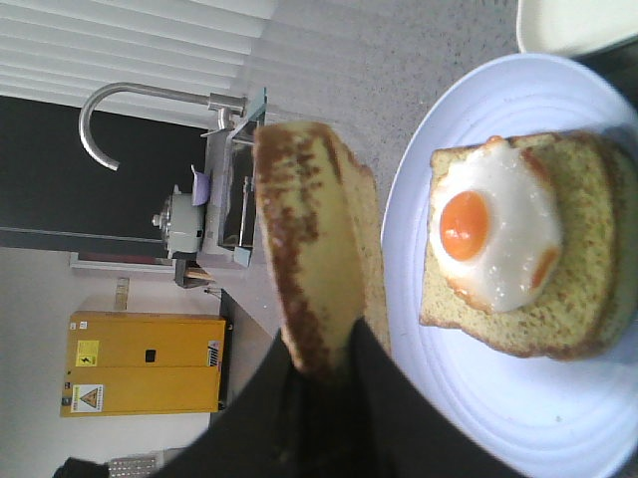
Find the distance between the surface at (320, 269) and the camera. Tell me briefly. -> The depth is 9.3 centimetres.
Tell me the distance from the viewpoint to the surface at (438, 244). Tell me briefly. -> Approximately 29.1 centimetres.
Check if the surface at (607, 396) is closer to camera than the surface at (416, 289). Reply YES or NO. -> YES
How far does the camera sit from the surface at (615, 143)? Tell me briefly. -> About 20.3 centimetres from the camera.
